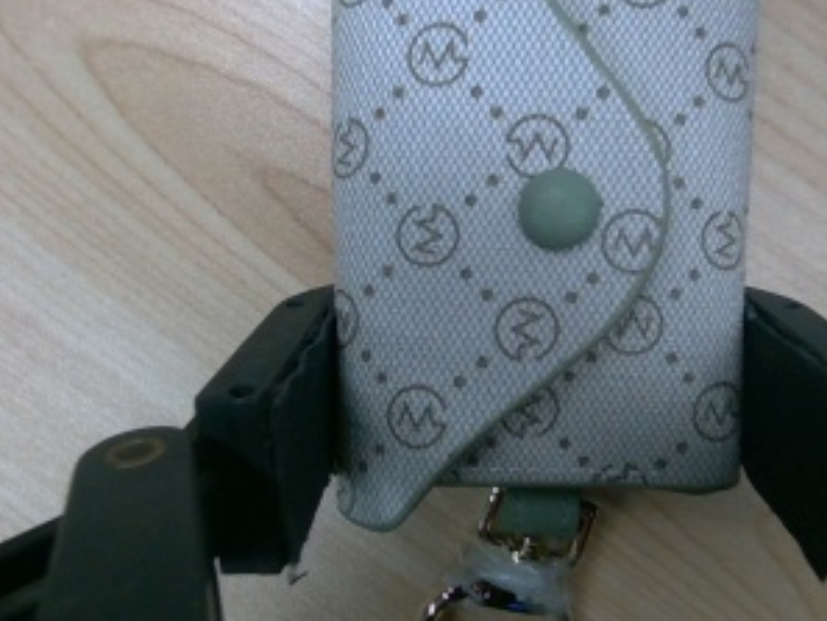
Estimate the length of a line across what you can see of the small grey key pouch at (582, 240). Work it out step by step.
Actual size ~ 5.2 cm
Edge pixels: (338, 240), (742, 240)
Size in the image = 742 - 338 = 404 px
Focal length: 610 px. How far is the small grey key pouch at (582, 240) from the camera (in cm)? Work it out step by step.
Depth = focal length * actual size / size in the image = 610 * 5.2 / 404 = 7.9 cm
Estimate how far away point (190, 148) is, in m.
0.108
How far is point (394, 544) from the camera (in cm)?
11.0
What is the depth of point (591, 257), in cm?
7.4
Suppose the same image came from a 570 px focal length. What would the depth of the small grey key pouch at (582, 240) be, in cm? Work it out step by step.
Depth = focal length * actual size / size in the image = 570 * 5.2 / 404 = 7.3 cm
